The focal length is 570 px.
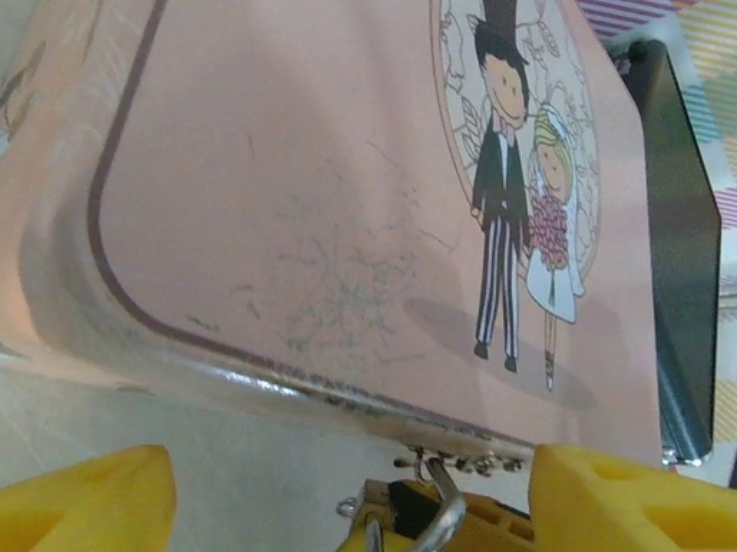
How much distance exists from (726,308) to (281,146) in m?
0.923

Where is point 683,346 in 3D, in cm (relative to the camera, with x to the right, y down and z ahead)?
(19.5, 4.4, 35.6)

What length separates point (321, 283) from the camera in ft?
0.305

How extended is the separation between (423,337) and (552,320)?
0.219ft

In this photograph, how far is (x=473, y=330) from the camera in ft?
0.427

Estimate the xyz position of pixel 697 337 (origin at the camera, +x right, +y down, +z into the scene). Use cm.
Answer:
(22.4, 4.2, 39.1)

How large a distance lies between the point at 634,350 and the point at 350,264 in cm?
16.6

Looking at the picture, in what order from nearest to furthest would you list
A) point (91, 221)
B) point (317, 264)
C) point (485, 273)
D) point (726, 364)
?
point (91, 221)
point (317, 264)
point (485, 273)
point (726, 364)

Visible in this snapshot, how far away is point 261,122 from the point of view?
0.085 m

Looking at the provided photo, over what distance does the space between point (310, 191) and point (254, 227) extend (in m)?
0.013

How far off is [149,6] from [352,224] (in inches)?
1.83

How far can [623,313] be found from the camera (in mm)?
217

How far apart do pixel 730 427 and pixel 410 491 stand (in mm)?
792

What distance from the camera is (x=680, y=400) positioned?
347mm

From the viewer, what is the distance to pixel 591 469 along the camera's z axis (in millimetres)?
81

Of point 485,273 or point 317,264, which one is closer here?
point 317,264

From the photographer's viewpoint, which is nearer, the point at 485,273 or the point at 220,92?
the point at 220,92

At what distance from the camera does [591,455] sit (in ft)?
0.283

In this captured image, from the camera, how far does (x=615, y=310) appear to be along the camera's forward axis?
210 millimetres

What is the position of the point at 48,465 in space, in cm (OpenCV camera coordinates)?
(-7.8, 4.6, 13.4)

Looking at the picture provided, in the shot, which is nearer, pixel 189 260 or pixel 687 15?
pixel 189 260

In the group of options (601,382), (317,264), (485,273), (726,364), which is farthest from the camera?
(726,364)

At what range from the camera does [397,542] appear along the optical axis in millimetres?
141
